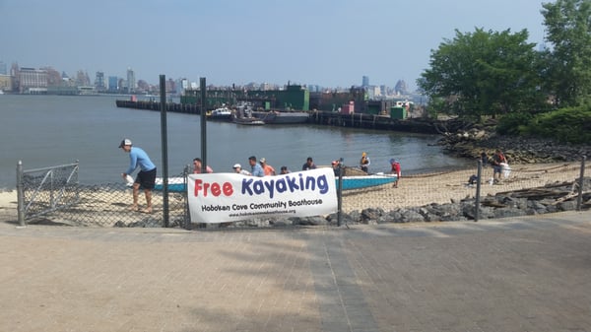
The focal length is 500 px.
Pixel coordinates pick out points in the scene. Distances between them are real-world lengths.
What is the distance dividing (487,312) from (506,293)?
2.33 feet

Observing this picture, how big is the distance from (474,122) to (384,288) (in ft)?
169

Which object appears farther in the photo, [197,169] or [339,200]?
[197,169]

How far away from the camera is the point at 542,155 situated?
33.5m

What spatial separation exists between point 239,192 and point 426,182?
50.0 ft

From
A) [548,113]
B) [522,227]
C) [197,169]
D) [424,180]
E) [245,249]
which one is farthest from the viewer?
[548,113]

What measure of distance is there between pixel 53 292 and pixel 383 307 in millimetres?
3667

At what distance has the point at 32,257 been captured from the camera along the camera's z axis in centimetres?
680

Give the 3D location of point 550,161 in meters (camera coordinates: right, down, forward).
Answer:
(16.27, -0.31, 31.75)

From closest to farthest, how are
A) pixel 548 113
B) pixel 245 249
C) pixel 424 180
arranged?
pixel 245 249
pixel 424 180
pixel 548 113

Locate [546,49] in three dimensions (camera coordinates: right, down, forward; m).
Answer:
(23.48, -10.89, 46.53)

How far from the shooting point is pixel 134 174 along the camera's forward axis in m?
24.7

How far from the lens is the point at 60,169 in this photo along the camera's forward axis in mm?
11203

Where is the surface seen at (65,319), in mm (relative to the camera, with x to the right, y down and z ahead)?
(-2255, 1507, 4871)

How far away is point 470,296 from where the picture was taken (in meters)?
5.63

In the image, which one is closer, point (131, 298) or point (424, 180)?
point (131, 298)

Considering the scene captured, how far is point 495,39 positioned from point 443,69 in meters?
5.82

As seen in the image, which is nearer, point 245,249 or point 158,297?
point 158,297

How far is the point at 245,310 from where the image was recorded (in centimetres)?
514

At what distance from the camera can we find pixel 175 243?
766 centimetres

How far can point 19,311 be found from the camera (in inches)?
197

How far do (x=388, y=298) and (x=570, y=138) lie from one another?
1363 inches

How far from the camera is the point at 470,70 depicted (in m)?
50.9
